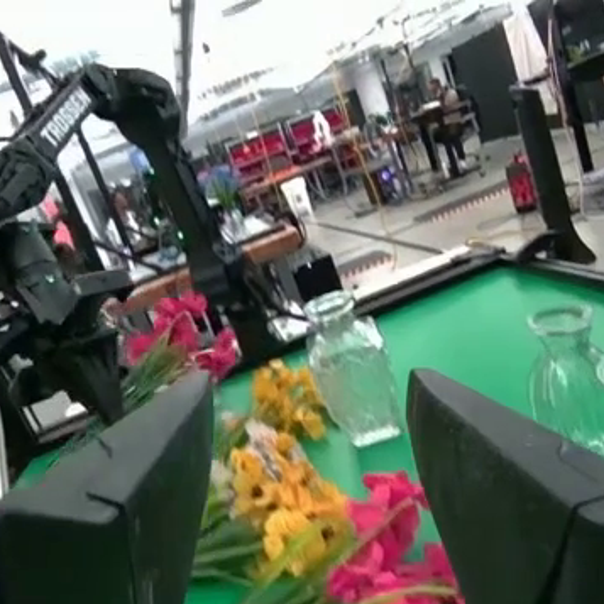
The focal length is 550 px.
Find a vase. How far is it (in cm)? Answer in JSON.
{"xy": [347, 345], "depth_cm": 46.0}
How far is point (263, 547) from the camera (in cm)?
37.4
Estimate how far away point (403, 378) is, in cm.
58.1
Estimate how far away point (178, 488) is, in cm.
7.6
